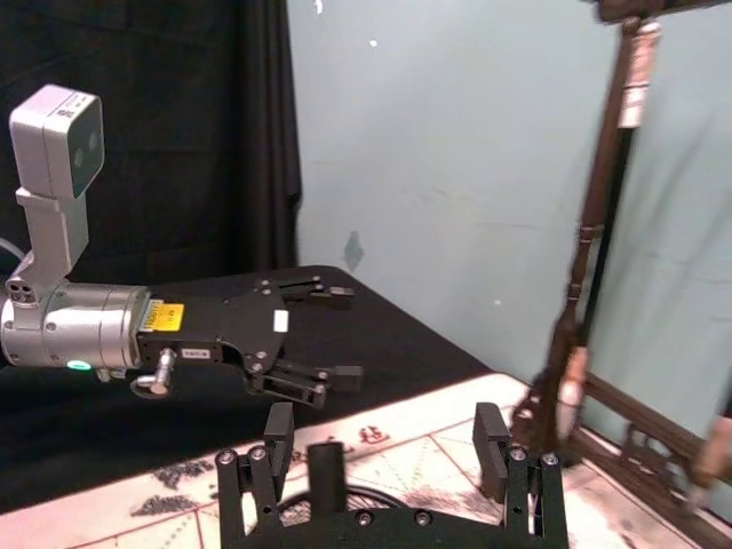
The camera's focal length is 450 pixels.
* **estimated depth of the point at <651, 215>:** 36 cm.
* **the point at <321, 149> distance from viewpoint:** 85 cm.
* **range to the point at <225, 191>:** 92 cm.
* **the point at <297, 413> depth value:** 43 cm.
